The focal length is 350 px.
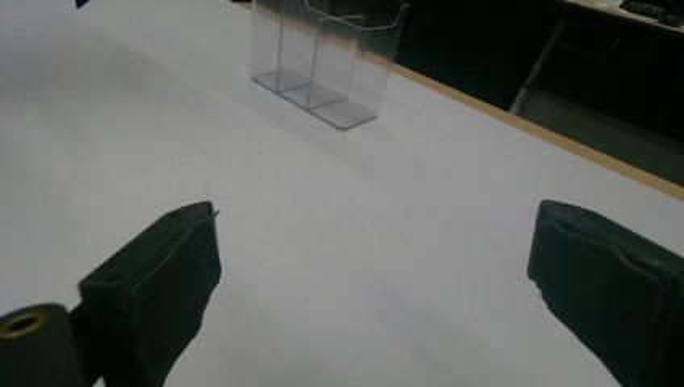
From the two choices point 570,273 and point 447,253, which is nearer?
point 570,273

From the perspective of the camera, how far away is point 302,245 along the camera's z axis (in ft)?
0.648

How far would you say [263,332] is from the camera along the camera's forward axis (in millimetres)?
153

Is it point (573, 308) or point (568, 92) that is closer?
point (573, 308)

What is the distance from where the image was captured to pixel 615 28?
0.885 metres

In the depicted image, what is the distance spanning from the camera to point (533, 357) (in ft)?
0.559

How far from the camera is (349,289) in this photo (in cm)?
18.0

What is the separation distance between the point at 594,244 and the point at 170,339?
87 mm

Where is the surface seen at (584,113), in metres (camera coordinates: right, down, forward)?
(1.028, -0.337, 1.469)

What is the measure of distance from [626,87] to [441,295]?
171.1 cm

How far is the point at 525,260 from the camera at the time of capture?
0.739 feet

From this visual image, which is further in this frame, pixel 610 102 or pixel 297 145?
pixel 610 102

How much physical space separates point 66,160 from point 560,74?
68.40 inches

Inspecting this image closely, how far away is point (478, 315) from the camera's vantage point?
0.604ft

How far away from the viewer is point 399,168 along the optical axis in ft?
0.924

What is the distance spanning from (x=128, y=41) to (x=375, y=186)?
1.041ft

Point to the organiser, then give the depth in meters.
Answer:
[323, 55], 0.284 meters

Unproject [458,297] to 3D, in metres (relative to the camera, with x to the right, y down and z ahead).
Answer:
(0.064, 0.057, 0.190)
